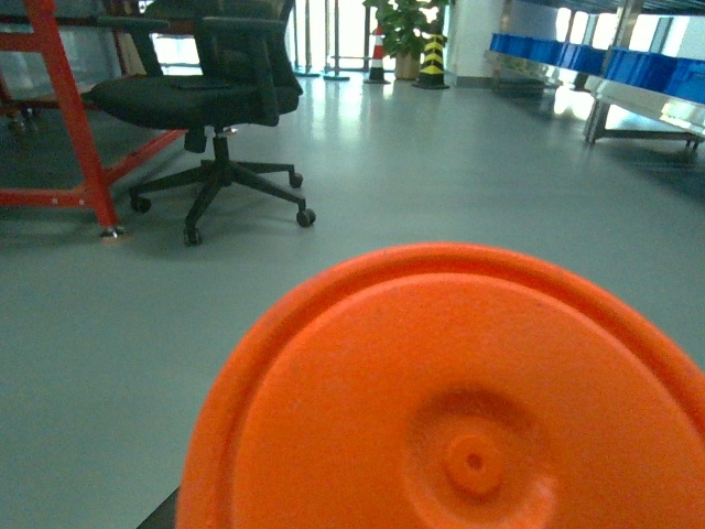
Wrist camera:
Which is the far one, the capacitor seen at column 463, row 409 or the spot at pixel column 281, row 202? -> The spot at pixel column 281, row 202.
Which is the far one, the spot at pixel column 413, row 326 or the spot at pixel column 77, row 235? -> The spot at pixel column 77, row 235.
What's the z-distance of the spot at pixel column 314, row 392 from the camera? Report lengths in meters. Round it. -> 0.08 m.
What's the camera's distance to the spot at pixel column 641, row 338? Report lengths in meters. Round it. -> 0.08 m.
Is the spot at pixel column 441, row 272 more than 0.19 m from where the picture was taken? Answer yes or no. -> No.
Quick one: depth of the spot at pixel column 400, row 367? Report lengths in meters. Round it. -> 0.08 m.
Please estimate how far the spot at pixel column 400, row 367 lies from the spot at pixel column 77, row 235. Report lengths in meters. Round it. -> 1.62 m.
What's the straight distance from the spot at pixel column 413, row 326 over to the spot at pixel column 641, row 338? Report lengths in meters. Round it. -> 0.04 m.
